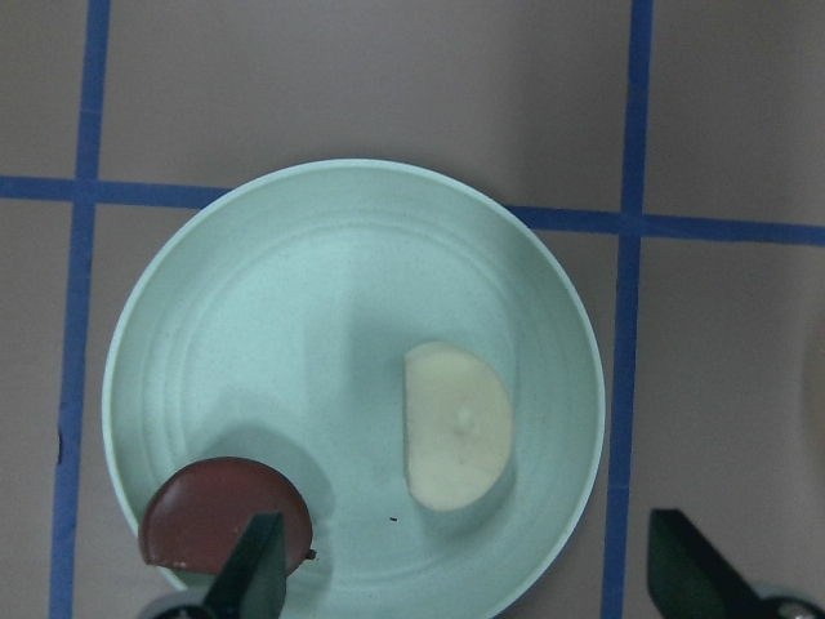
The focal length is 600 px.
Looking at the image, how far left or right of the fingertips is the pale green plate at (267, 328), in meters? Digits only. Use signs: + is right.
-0.076
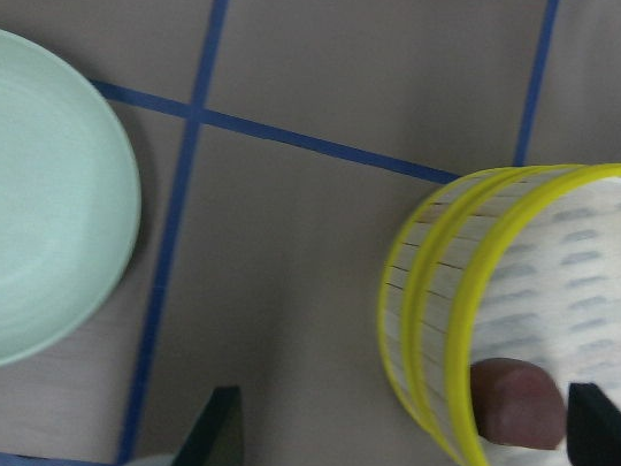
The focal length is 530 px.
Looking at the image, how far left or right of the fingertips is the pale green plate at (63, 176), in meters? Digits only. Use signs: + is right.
-0.200
